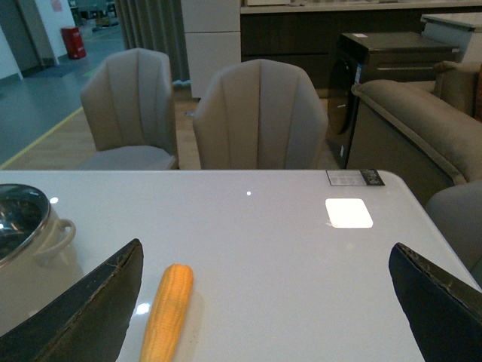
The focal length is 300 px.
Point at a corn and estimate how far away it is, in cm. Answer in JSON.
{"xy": [171, 302], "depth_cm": 41.8}
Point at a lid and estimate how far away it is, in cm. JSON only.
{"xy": [24, 204], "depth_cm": 49.4}
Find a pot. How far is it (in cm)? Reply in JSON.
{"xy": [39, 267], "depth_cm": 40.7}
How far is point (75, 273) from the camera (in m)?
0.51
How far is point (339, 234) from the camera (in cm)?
62.3
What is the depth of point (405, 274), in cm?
9.1
